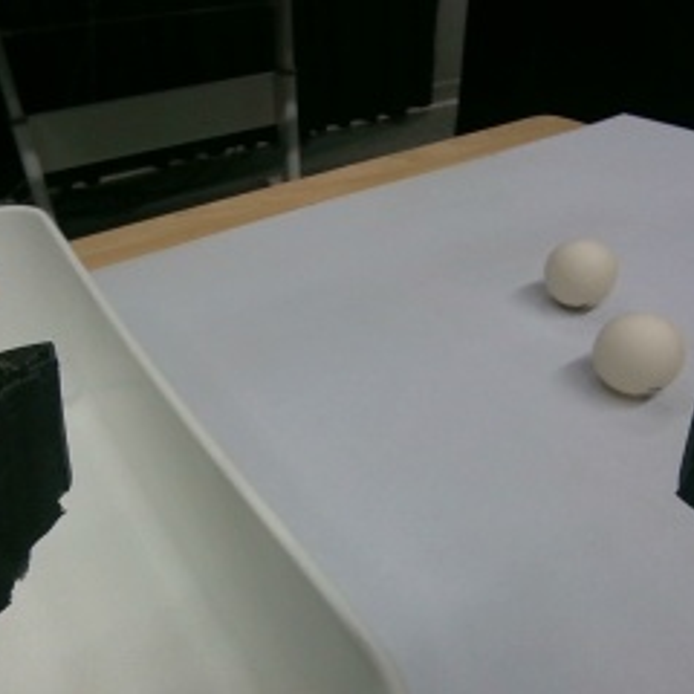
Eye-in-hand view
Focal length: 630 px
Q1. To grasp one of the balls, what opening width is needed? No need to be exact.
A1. 4 centimeters

